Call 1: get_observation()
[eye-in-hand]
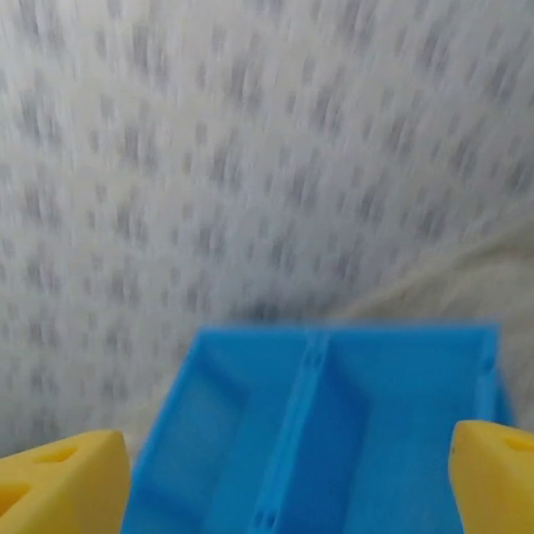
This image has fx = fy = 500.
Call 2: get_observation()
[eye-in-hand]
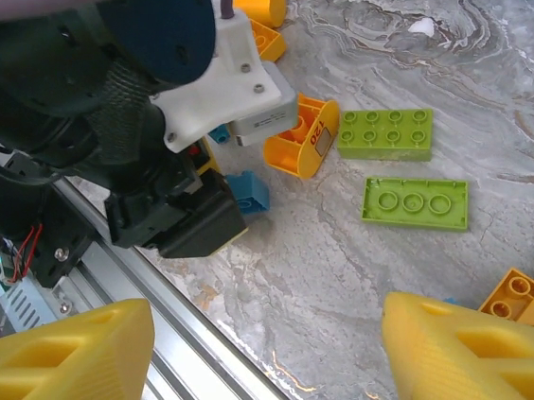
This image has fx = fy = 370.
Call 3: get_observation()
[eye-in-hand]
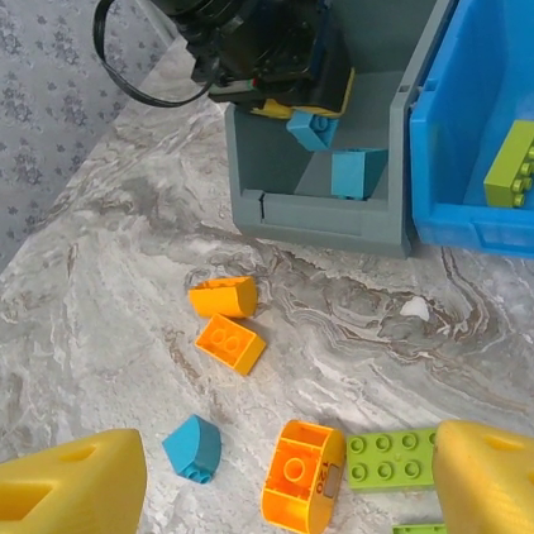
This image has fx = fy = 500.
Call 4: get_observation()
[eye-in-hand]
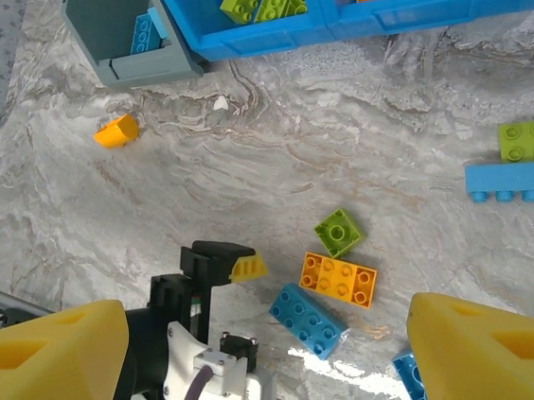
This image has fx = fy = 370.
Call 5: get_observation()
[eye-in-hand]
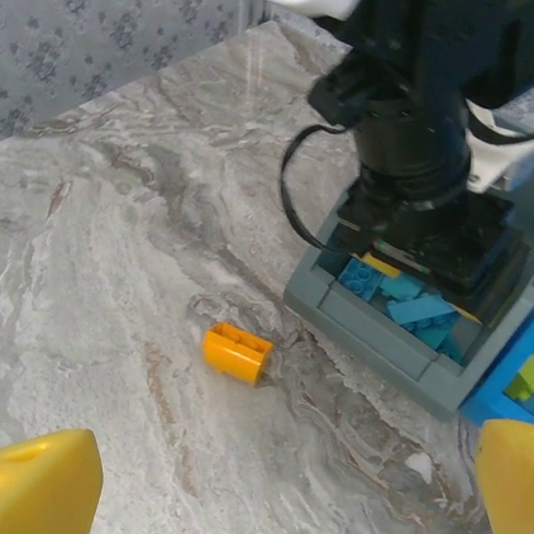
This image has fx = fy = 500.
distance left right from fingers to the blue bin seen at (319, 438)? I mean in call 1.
Right: 3.1 cm

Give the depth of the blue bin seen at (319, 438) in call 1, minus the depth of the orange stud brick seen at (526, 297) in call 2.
22.3 cm

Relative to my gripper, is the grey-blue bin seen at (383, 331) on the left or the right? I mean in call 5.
Right

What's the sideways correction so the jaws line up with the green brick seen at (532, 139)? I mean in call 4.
Right: 19.1 cm

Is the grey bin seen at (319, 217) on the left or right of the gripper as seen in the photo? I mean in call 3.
Right

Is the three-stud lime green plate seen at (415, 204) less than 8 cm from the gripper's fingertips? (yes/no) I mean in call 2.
No

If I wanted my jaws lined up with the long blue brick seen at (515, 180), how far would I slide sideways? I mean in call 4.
Right: 17.2 cm

